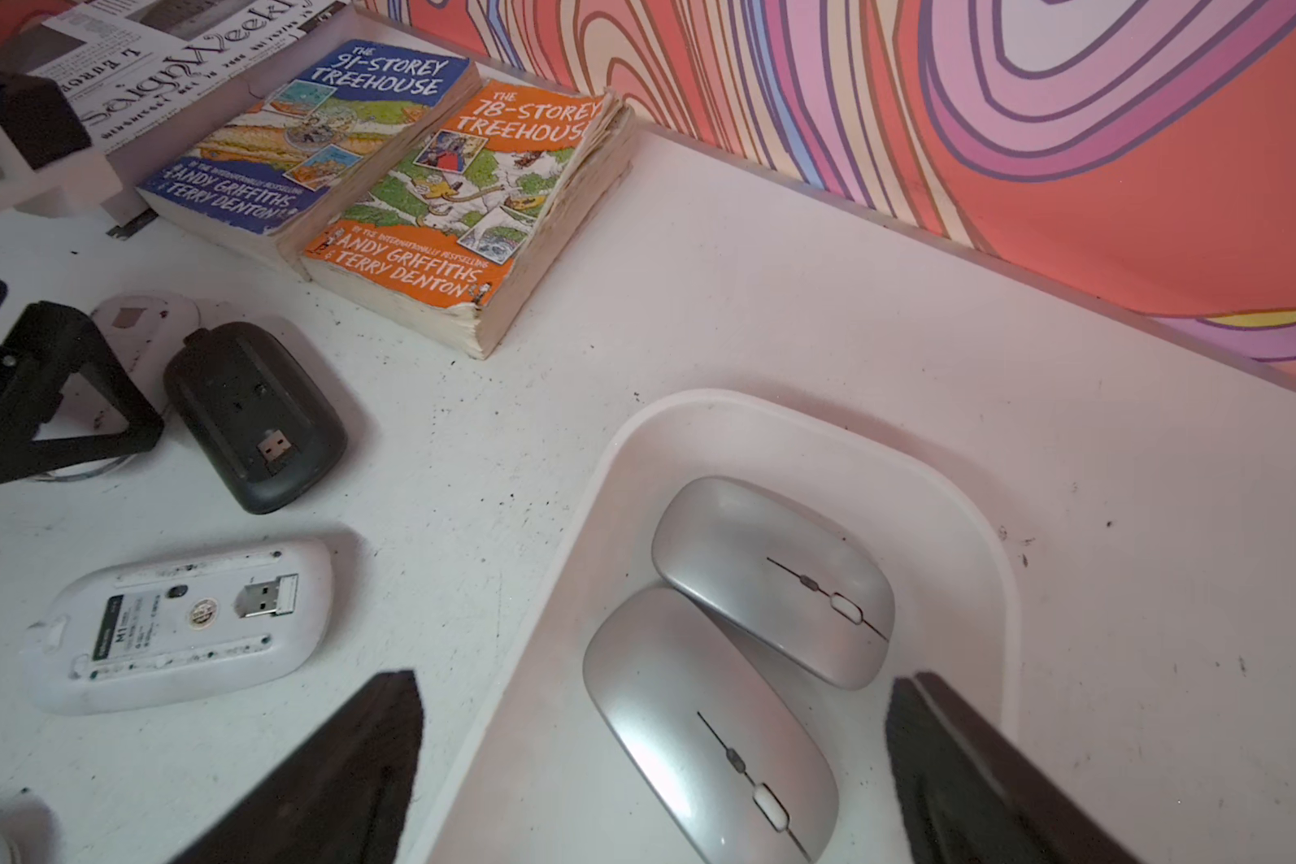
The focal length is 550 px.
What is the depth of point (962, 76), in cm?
34.5
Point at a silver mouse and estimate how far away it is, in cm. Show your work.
Position in the image: (737, 772)
Endpoints: (651, 786), (775, 694)
Size in pixels = √((775 − 651)² + (786 − 694)²) = 154 px
Actual size ≈ 5.5 cm
Distance = focal length × actual size ÷ size in pixels = 550 × 5.5 ÷ 154 = 19.6 cm
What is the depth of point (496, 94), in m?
0.412
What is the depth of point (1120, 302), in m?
0.386
